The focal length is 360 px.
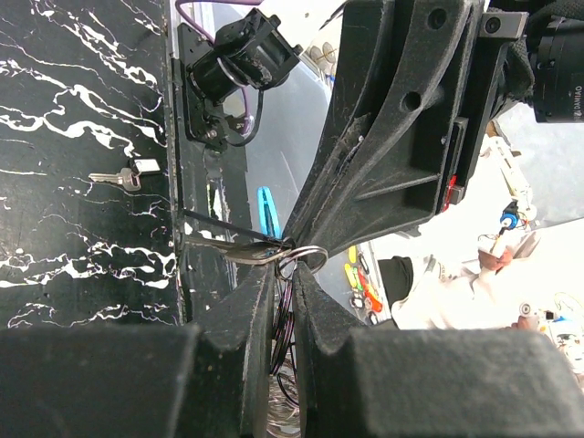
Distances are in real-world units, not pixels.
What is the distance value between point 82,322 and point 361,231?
0.25m

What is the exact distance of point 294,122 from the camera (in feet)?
2.44

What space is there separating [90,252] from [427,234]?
3.555 ft

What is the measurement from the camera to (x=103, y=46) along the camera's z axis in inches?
15.64

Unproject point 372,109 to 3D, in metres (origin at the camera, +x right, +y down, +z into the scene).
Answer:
(0.041, -0.053, 0.168)

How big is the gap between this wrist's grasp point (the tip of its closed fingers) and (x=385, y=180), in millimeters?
65

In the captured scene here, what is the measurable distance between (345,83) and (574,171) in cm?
267.8

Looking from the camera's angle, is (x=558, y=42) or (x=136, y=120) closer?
(x=558, y=42)

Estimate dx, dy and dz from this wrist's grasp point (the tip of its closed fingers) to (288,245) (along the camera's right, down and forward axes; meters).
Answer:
(0.003, -0.009, 0.003)

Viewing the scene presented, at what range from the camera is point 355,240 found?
16.8 cm

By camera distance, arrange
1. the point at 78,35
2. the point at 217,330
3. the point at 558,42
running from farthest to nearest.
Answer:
the point at 78,35, the point at 558,42, the point at 217,330

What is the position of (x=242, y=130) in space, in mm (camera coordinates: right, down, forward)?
(-68, -145, 569)

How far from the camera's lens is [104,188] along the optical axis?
1.127 feet

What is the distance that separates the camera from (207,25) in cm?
59.0

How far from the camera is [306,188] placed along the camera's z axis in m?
0.16

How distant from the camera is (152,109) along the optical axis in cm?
42.8

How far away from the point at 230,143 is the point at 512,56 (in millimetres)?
400

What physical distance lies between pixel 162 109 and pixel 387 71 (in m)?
0.35

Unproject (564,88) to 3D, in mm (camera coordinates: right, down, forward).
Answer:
(145, -69, 183)

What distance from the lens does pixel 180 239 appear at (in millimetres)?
402

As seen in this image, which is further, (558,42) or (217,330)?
(558,42)

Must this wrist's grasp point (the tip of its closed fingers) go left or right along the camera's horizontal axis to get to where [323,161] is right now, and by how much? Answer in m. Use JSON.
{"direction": "right", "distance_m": 0.019}

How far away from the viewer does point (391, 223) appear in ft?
0.58

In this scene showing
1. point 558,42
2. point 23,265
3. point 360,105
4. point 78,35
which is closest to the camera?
point 360,105

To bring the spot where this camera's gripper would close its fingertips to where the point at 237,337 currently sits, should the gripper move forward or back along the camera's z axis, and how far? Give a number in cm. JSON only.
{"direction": "back", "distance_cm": 8.0}

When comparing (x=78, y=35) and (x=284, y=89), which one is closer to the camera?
(x=78, y=35)

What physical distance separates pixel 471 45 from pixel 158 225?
12.86 inches
